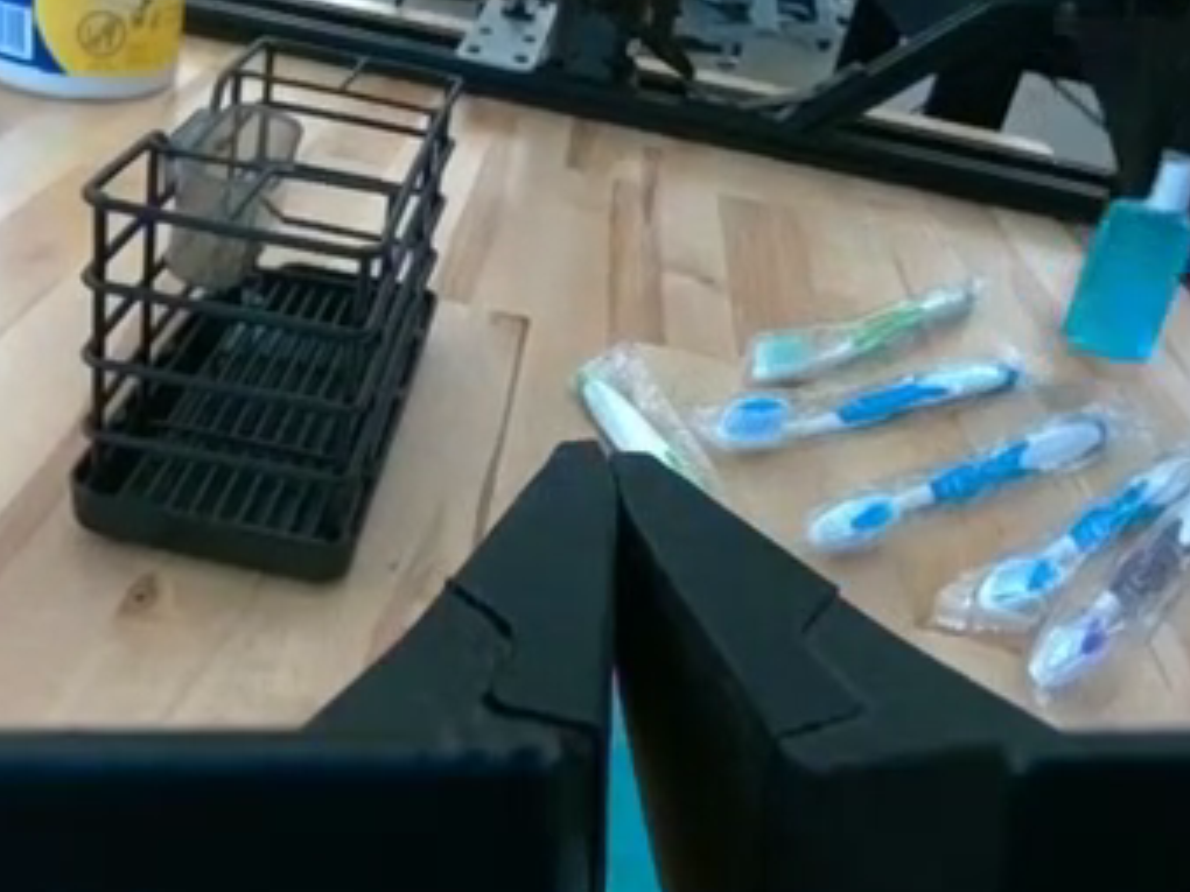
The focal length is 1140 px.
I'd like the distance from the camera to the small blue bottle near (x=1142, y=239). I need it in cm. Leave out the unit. 47.7
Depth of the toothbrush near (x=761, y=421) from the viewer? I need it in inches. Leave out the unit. 16.8
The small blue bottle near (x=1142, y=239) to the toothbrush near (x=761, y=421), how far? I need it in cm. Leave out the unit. 19.4
